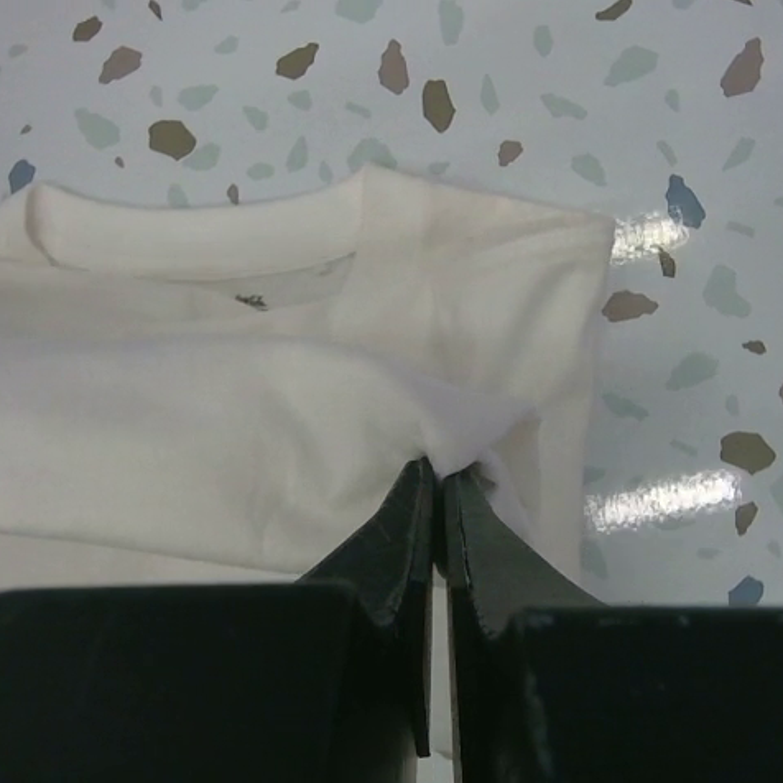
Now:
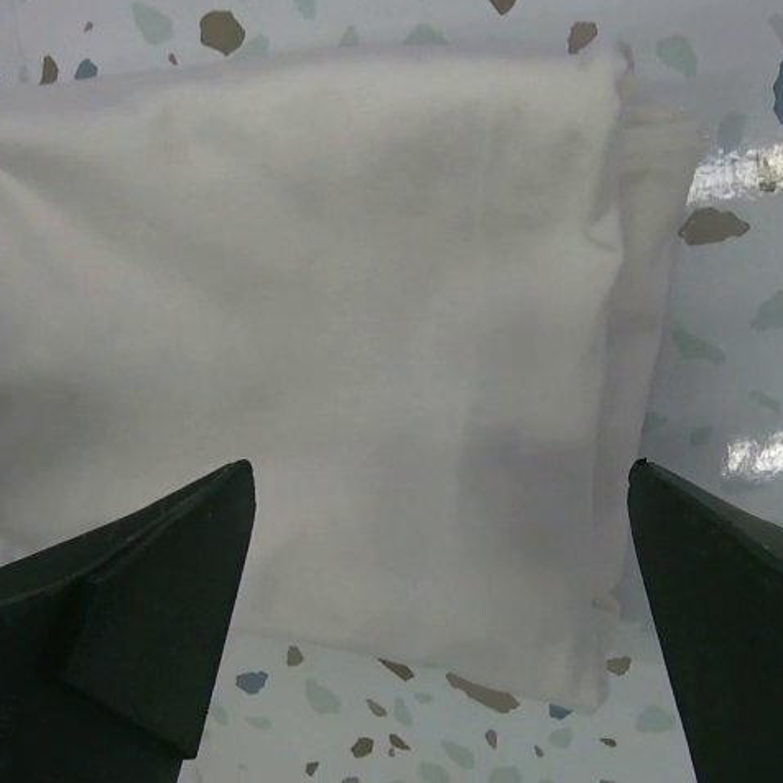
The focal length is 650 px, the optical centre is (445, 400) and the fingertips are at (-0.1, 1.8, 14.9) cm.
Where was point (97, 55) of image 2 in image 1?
[35, 156]
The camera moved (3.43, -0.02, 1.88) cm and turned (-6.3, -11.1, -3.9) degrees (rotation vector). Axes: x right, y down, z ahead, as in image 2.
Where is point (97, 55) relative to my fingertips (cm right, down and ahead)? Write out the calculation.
In image 1: (35, 156)
Lens distortion: small
Corrected for the turn = (35, 156) rotated by (6.3, 11.1, 3.9) degrees = (197, 76)
Shift in x = 197 - 97 = 100 px
Pixels from centre = 197 - 445 = -248 px
Depth = (focal length × move right - pixels from centre × move ahead) / shift = (650 × 3.43 - (-248) × 1.88) / 100 = (2229.5 - (-466.24)) / 100 = 2695.74 / 100 = 27.0 cm
Right of the camera ≈ -14.7 cm
Down from the camera ≈ -14.6 cm
From the fingertips = (right, down, depth) - fingertips = (-14.7, -14.6, 27.0) - (-0.1, 1.8, 14.9) = (-14.6, -16.4, 12.1) cm
Between the fingers? no
